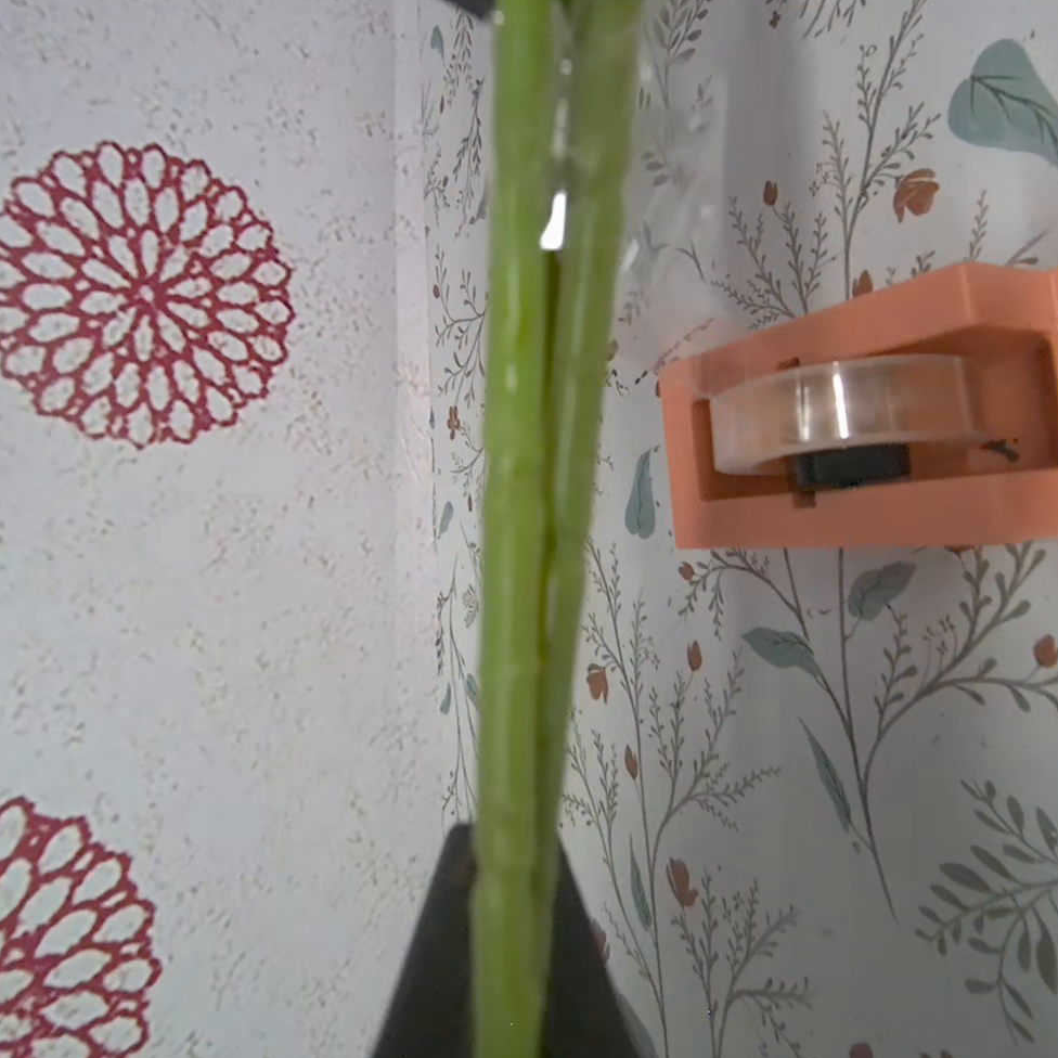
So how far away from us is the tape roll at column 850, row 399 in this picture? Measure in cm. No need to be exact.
13 cm
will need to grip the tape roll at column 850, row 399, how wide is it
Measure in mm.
14 mm
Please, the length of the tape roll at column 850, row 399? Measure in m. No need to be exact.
0.05 m
